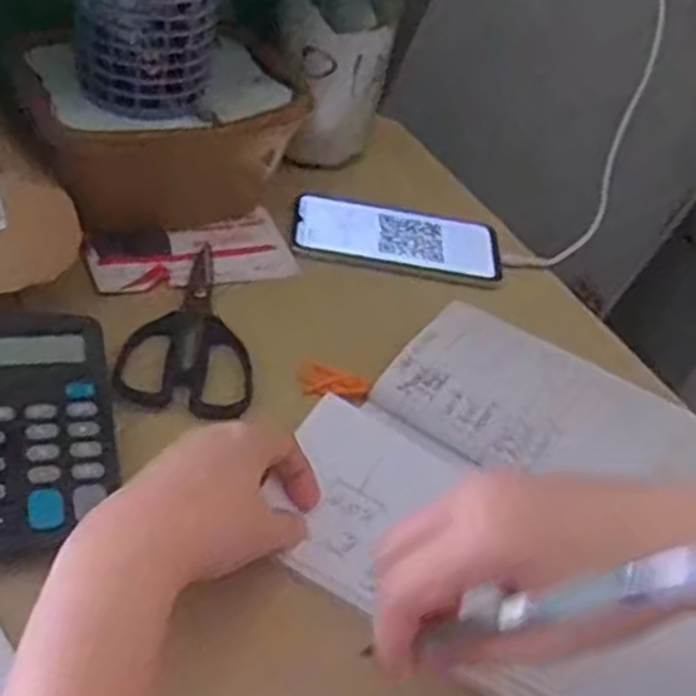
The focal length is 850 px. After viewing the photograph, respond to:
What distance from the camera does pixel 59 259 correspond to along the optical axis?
51.8 cm

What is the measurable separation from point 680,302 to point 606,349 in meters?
0.672

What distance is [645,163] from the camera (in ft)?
3.707

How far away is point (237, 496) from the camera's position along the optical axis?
383 mm

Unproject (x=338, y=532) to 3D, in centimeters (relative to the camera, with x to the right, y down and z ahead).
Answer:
(-0.6, 10.1, 45.7)

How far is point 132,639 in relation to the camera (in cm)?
32.2

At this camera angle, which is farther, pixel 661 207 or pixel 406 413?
pixel 661 207

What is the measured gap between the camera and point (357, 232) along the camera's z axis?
664 mm

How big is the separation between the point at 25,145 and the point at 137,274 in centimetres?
10.8

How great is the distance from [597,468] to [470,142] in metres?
0.955

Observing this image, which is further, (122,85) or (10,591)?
(122,85)

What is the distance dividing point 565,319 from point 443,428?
6.82 inches

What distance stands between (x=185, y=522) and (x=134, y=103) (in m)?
0.312

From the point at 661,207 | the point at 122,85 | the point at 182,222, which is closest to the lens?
the point at 122,85

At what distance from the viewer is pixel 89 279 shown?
563 mm

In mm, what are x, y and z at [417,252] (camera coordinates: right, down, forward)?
(51, -71, 660)

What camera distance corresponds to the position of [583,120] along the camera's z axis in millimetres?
1198

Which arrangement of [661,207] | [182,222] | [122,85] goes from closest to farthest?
[122,85], [182,222], [661,207]

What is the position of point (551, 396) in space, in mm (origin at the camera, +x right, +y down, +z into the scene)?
(121, 30, 522)

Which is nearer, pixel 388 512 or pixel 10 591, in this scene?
pixel 10 591

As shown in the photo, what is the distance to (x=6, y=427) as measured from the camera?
433 mm

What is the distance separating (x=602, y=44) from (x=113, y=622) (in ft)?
3.422

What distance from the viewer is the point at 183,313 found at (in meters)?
0.553
